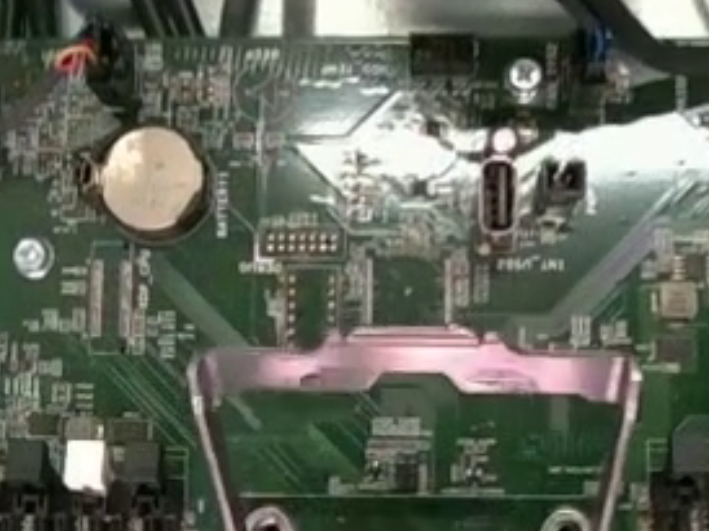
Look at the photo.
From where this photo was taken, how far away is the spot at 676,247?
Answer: ~19.5 cm
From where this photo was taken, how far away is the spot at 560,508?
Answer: ~18.6 cm
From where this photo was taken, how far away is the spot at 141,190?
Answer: ~19.9 cm
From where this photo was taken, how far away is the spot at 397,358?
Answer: ~19.4 cm
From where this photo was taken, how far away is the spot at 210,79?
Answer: ~20.9 cm
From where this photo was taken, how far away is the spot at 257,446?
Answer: ~19.3 cm
